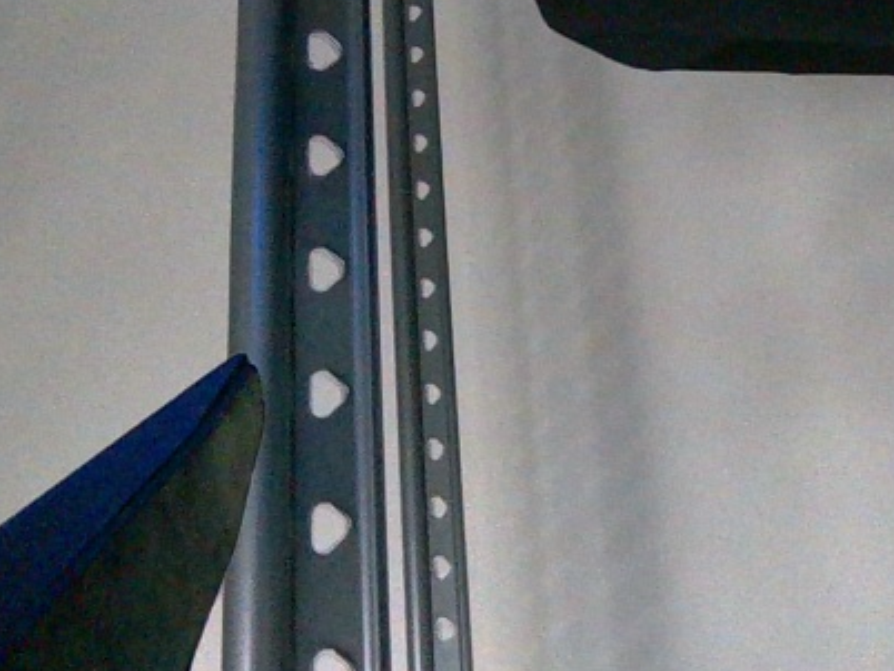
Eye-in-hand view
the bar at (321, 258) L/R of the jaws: left
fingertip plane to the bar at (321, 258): 25.0 cm
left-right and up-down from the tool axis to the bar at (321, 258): 10.1 cm left and 13.9 cm down
